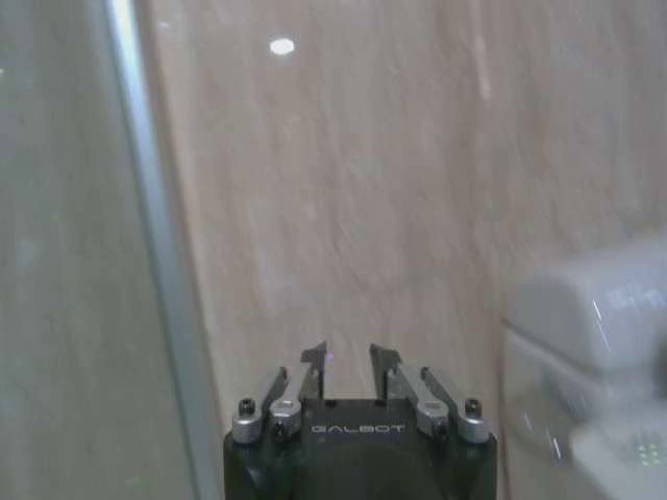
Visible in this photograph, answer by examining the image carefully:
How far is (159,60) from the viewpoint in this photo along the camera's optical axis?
0.448 metres

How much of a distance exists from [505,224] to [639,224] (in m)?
0.197

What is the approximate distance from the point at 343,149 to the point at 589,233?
380mm

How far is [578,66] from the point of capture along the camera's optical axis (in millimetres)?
482

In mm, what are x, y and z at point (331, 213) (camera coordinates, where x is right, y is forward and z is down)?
(-4, 546, -56)

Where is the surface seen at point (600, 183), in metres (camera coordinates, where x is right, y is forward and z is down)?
(0.396, 0.488, -0.084)

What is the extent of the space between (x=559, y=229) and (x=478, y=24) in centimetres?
25.6

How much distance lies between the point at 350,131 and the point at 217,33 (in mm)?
216

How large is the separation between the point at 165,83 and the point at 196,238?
0.162m

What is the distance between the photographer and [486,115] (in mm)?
490

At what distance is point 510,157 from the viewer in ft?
1.613

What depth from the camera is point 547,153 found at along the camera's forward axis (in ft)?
1.602

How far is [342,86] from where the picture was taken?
52.2 cm

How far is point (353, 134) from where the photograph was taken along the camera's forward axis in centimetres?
52.9

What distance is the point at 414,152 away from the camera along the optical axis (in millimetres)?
512

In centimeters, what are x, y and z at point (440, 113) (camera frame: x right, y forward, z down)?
(15.9, 50.0, -16.5)

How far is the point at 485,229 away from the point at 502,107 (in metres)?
0.137

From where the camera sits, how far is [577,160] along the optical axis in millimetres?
487
